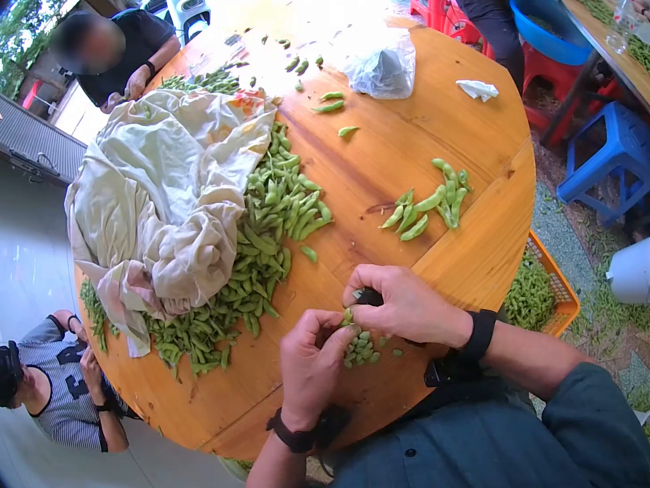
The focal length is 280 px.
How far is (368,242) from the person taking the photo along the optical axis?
1.178 feet

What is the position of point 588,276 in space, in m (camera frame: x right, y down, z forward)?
(1.194, 0.148, 0.814)

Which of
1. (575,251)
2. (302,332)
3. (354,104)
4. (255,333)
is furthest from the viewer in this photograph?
(575,251)

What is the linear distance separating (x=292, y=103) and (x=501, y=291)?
0.459m

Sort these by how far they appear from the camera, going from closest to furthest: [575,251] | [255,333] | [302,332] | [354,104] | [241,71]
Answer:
[302,332]
[255,333]
[354,104]
[241,71]
[575,251]

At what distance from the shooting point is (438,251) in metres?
0.330

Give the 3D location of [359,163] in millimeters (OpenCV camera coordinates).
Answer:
(49, -118, 388)

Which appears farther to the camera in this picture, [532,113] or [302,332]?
[532,113]

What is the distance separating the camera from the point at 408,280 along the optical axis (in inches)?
10.39

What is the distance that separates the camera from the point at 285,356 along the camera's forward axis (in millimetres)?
267

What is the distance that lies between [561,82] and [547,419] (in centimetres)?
133.5

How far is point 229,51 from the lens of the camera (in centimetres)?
57.9

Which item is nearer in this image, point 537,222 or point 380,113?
point 380,113

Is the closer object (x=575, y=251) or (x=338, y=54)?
(x=338, y=54)

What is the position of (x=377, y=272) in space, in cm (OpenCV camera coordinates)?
(5.4, 2.9, 27.9)

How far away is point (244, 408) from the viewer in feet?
1.179

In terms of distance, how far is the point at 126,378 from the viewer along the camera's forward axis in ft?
1.466

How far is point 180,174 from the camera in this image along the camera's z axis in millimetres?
375

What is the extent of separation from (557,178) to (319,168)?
4.022 ft

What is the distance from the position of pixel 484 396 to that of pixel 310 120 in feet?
1.613

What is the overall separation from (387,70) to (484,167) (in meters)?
0.203

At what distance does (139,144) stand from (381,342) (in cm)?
47.8

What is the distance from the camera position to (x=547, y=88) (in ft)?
3.209
